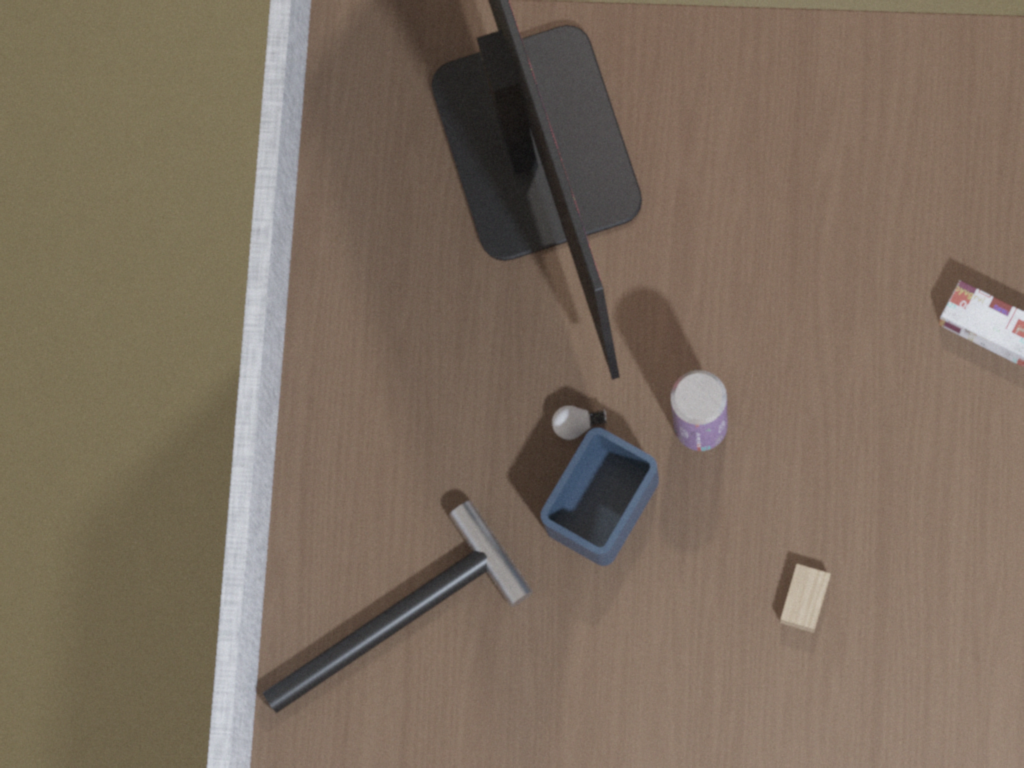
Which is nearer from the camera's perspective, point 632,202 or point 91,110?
point 632,202

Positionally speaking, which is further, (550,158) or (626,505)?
(626,505)

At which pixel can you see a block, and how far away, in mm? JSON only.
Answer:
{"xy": [805, 598], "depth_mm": 2934}

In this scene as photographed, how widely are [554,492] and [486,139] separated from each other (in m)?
0.390

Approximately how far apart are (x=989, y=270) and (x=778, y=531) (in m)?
0.338

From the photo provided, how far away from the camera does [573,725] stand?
9.675 feet

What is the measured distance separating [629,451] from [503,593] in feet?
0.618

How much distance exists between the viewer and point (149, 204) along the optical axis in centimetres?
404.2

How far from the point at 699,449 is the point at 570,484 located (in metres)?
0.135

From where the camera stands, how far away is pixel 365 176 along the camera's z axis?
3088mm

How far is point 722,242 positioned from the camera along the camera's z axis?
3044 millimetres

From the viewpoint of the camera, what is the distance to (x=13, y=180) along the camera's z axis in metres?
4.064

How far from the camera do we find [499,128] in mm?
3078

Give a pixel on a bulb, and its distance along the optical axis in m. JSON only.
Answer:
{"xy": [576, 421], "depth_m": 2.983}

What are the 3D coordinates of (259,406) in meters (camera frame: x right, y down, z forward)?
(-0.245, 0.022, 2.929)

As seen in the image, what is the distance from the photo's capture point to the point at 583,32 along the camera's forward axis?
309.4cm

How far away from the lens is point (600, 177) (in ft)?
10.034

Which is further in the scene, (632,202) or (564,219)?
(632,202)

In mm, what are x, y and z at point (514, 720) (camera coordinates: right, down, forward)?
(2, 329, 2954)
